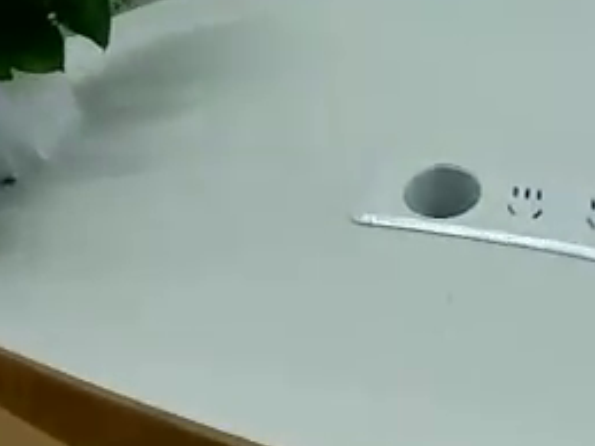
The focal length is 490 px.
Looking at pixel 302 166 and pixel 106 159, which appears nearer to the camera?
pixel 302 166

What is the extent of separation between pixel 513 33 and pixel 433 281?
293 mm

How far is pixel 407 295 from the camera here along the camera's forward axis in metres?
0.215

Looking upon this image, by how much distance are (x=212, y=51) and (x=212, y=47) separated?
18mm

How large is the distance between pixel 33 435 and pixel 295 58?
0.382 m

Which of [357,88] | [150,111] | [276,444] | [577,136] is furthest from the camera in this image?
[150,111]

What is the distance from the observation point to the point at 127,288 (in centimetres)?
28.3

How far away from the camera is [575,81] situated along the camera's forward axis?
308 mm

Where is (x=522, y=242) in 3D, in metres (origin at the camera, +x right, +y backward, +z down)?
(0.108, -0.217, 0.006)

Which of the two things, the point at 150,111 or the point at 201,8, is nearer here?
the point at 150,111

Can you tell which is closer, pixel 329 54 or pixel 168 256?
pixel 168 256

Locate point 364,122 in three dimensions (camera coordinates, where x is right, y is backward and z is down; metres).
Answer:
(0.044, -0.331, -0.070)

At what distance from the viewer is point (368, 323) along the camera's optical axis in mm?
211

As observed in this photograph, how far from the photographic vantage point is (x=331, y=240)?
10.07 inches

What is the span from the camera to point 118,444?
0.541 ft

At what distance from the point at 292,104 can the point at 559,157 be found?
0.205m

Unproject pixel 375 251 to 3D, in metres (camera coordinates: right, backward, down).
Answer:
(0.039, -0.240, 0.014)

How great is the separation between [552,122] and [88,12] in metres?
0.437

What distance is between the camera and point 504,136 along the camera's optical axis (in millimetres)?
280

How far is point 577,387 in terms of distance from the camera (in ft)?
0.519

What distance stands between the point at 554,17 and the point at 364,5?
212mm

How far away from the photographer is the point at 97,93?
59.6 cm

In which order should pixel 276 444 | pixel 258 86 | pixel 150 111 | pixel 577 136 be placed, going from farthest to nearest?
pixel 150 111 → pixel 258 86 → pixel 577 136 → pixel 276 444
